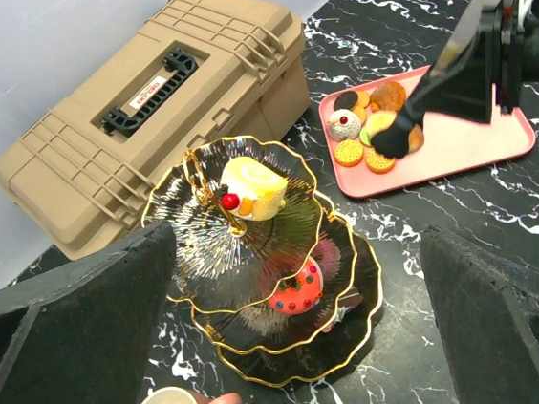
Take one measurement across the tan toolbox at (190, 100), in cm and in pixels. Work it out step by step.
True size ≈ 42.6 cm
Opposite edges: (46, 232), (289, 11)
Size in pixels = √((289 - 46)² + (232 - 11)²) = 328 px
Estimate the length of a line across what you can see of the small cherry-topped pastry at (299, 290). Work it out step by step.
True size ≈ 5.8 cm
Opposite edges: (277, 310), (320, 274)
Size in pixels = √((320 - 277)² + (310 - 274)²) = 56 px
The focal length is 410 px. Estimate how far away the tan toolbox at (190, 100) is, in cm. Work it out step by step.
Distance = focal length × true size / size in pixels = 410 × 42.6 / 328 = 53.2 cm
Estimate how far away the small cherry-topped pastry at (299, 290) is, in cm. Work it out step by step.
Distance = focal length × true size / size in pixels = 410 × 5.8 / 56 = 42.5 cm
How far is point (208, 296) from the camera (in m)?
0.34
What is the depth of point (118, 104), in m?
0.57
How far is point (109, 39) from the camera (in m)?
0.66
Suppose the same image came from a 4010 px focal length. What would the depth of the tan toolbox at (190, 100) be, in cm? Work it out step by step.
Distance = focal length × true size / size in pixels = 4010 × 42.6 / 328 = 520.8 cm
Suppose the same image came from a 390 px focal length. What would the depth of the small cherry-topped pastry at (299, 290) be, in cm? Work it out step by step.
Distance = focal length × true size / size in pixels = 390 × 5.8 / 56 = 40.4 cm
